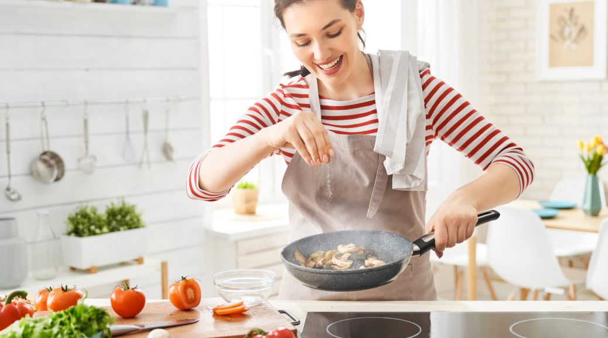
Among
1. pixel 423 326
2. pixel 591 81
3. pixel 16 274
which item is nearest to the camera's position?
pixel 423 326

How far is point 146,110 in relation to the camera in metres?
3.09

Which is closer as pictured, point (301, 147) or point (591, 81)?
point (301, 147)

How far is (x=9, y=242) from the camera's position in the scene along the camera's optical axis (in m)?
2.43

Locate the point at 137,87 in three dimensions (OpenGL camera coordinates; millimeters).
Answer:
(-754, 367, -3061)

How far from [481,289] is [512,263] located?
149 centimetres

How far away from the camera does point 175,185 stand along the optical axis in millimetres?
3236

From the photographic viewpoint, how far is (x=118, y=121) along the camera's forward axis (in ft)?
9.85

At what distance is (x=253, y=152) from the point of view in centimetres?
153

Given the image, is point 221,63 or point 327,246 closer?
point 327,246

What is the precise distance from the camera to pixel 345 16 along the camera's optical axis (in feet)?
5.14

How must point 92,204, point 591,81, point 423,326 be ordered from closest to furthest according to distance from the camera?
point 423,326 < point 92,204 < point 591,81

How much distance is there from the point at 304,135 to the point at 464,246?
9.82 feet

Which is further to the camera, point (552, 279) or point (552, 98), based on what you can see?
point (552, 98)

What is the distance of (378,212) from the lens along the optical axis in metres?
1.72

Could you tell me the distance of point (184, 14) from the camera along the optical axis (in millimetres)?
3225

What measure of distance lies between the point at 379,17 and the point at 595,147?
1502 millimetres

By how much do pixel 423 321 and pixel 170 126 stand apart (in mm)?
2059

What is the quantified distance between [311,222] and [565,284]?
7.12 ft

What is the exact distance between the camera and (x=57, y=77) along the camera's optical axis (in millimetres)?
2787

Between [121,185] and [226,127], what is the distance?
2.86 feet

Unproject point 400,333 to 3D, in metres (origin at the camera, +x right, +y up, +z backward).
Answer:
(0.19, -0.32, -1.34)

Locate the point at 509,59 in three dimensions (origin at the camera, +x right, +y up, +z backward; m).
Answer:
(1.45, 0.77, -4.77)
